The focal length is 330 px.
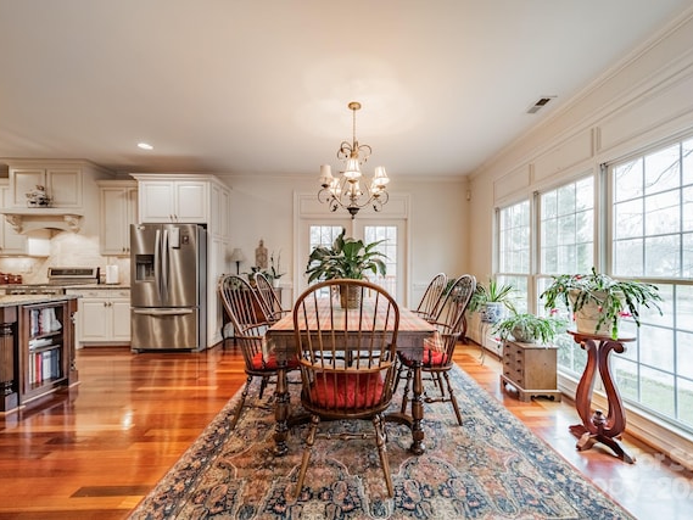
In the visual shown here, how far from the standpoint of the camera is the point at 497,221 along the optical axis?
438 cm

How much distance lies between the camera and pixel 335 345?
5.92ft

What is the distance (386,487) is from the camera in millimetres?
1615

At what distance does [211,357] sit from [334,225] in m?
2.55

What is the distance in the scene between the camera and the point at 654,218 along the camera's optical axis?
206 cm

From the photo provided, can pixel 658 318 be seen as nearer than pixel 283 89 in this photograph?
Yes

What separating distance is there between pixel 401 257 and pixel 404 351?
140 inches

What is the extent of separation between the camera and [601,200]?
244 cm

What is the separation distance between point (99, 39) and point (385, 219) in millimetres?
3896

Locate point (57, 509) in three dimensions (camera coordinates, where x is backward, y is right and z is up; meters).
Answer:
(-1.57, -1.32, -1.15)

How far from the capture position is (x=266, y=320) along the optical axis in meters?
2.74

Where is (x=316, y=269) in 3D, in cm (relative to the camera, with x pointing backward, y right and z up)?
(-243, -22, -7)

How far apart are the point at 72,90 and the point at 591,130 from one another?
4192 mm

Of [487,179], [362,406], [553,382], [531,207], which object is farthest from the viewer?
[487,179]

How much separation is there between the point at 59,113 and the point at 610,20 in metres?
4.47

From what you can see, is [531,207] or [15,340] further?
[531,207]

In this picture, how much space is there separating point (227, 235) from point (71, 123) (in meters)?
2.21

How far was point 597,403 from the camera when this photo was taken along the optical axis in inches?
96.0

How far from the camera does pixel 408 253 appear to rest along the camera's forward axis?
5.24m

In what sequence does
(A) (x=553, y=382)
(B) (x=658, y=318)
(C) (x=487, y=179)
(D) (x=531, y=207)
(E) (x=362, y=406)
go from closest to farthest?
(E) (x=362, y=406) → (B) (x=658, y=318) → (A) (x=553, y=382) → (D) (x=531, y=207) → (C) (x=487, y=179)

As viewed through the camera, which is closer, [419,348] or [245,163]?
[419,348]

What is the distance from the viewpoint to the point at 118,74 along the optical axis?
255 cm

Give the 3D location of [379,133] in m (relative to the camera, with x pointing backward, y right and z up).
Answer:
(-3.55, 0.36, 1.37)
